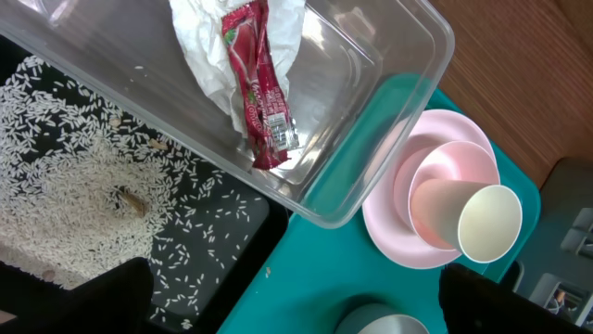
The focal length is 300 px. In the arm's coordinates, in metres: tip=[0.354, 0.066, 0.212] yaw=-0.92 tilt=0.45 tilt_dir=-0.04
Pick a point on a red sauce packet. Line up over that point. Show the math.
Red sauce packet: pixel (259, 93)
Going straight down, the gripper lands at: (234, 177)
Gap right in the image ≈ 0.018 m
Gap up in the image ≈ 0.077 m
Image right, in the arm's axes = (cos(yaw), sin(yaw)) = (cos(-0.92), sin(-0.92)) = (0.606, -0.796)
Image up, in the arm's axes = (-sin(yaw), cos(yaw)) = (0.796, 0.606)
Move = gap right · image right + gap up · image up = 0.018 · (0.606, -0.796) + 0.077 · (0.796, 0.606) = (0.072, 0.032) m
Goal = tip + move = (0.354, 0.066) + (0.072, 0.032) = (0.426, 0.098) m
Distance to move = √(0.072² + 0.032²) = 0.079 m
Lined up already (within 0.02 m)? 0.079 ≥ 0.02, so no
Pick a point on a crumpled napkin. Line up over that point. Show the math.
Crumpled napkin: pixel (200, 37)
Going straight down, the gripper lands at: (234, 177)
Gap right in the image ≈ -0.029 m
Gap up in the image ≈ 0.121 m
Image right, in the arm's axes = (cos(yaw), sin(yaw)) = (cos(-0.92), sin(-0.92)) = (0.606, -0.796)
Image up, in the arm's axes = (-sin(yaw), cos(yaw)) = (0.796, 0.606)
Move = gap right · image right + gap up · image up = -0.029 · (0.606, -0.796) + 0.121 · (0.796, 0.606) = (0.079, 0.096) m
Goal = tip + move = (0.354, 0.066) + (0.079, 0.096) = (0.433, 0.162) m
Distance to move = √(0.079² + 0.096²) = 0.124 m
Lined up already (within 0.02 m)? 0.124 ≥ 0.02, so no
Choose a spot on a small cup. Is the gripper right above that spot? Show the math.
Small cup: pixel (489, 223)
Going straight down, the gripper lands at: (234, 177)
Gap right in the image ≈ 0.239 m
Gap up in the image ≈ -0.043 m
Image right, in the arm's axes = (cos(yaw), sin(yaw)) = (cos(-0.92), sin(-0.92)) = (0.606, -0.796)
Image up, in the arm's axes = (-sin(yaw), cos(yaw)) = (0.796, 0.606)
Move = gap right · image right + gap up · image up = 0.239 · (0.606, -0.796) + (-0.043) · (0.796, 0.606) = (0.111, -0.216) m
Goal = tip + move = (0.354, 0.066) + (0.111, -0.216) = (0.465, -0.150) m
Distance to move = √(0.111² + (-0.216)²) = 0.243 m
Lined up (within 0.02 m)? 0.243 ≥ 0.02, so no
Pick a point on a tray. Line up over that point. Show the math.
Tray: pixel (269, 272)
Going straight down, the gripper lands at: (234, 177)
Gap right in the image ≈ 0.035 m
Gap up in the image ≈ -0.104 m
Image right, in the arm's axes = (cos(yaw), sin(yaw)) = (cos(-0.92), sin(-0.92)) = (0.606, -0.796)
Image up, in the arm's axes = (-sin(yaw), cos(yaw)) = (0.796, 0.606)
Move = gap right · image right + gap up · image up = 0.035 · (0.606, -0.796) + (-0.104) · (0.796, 0.606) = (-0.062, -0.091) m
Goal = tip + move = (0.354, 0.066) + (-0.062, -0.091) = (0.292, -0.025) m
Distance to move = √((-0.062)² + (-0.091)²) = 0.110 m
Lined up already (within 0.02 m)? 0.110 ≥ 0.02, so no
